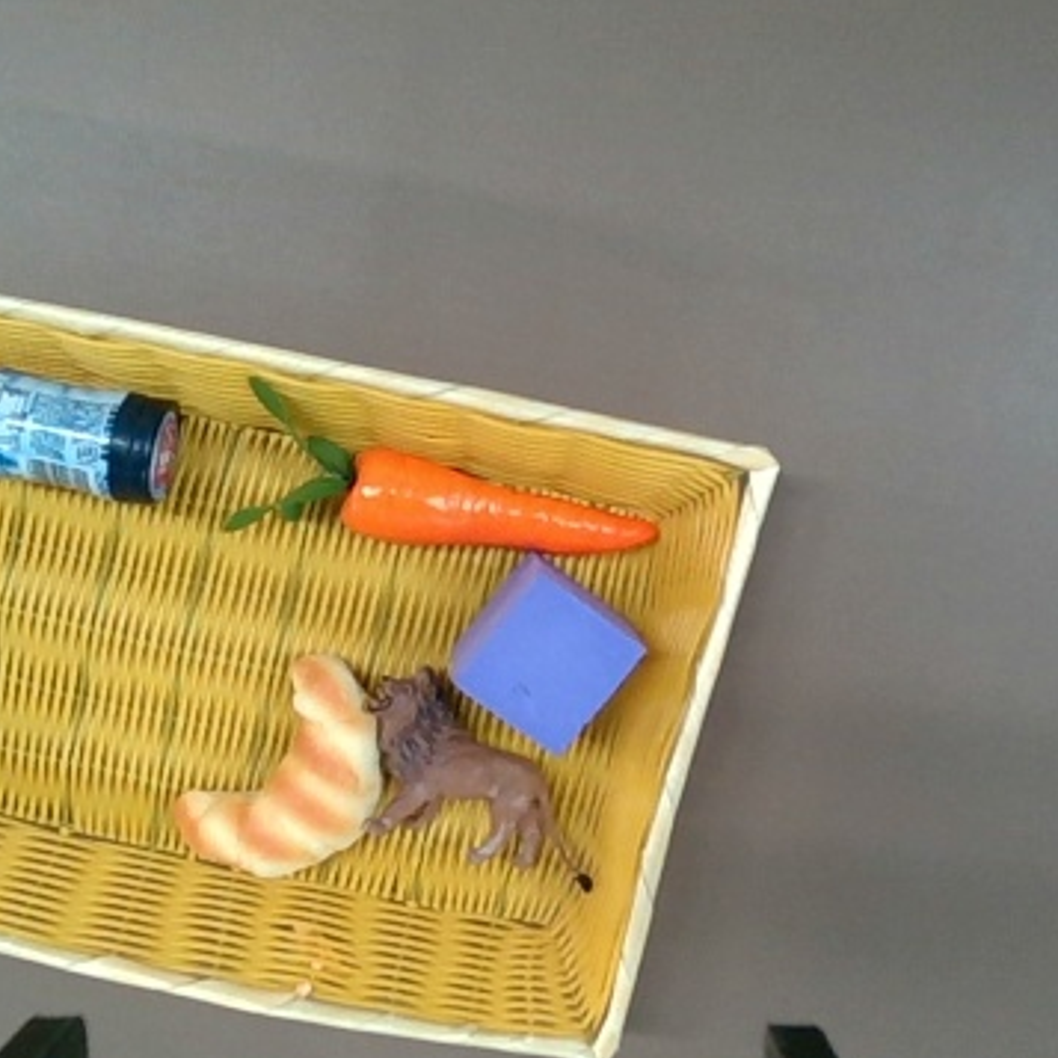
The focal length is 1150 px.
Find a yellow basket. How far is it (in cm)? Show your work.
Position in the image: (42, 659)
Opposite edges: (187, 994), (314, 360)
Size in pixels = sqrt((314 - 187)^2 + (994 - 360)^2) = 647 px
Real size: about 29.3 cm
Depth = focal length * real size / size in pixels = 1150 * 29.3 / 647 = 52.1 cm
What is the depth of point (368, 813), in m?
0.545
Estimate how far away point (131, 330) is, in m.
0.466
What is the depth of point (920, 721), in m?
0.565
